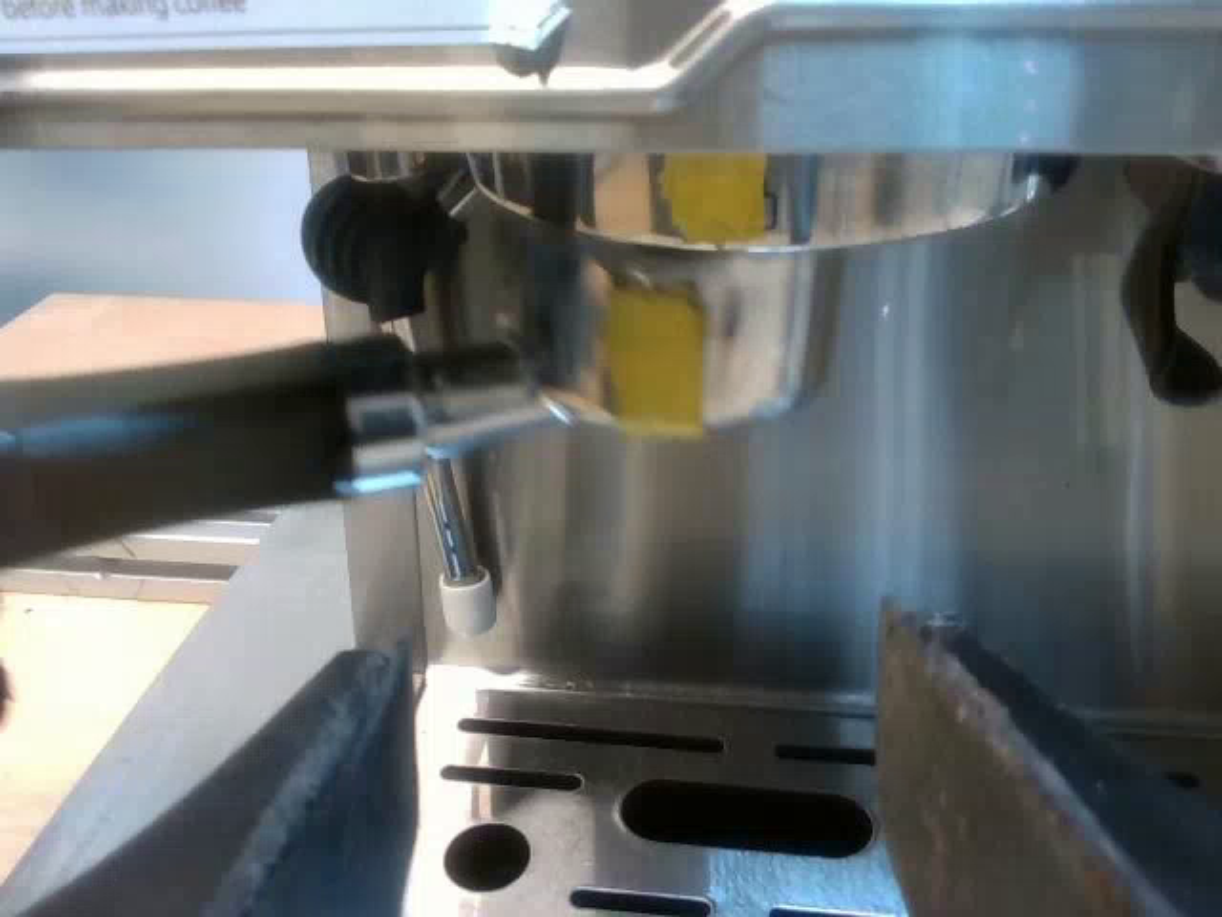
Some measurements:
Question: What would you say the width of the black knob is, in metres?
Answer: 0.027 m

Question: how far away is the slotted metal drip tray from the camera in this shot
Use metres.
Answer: 0.280 m

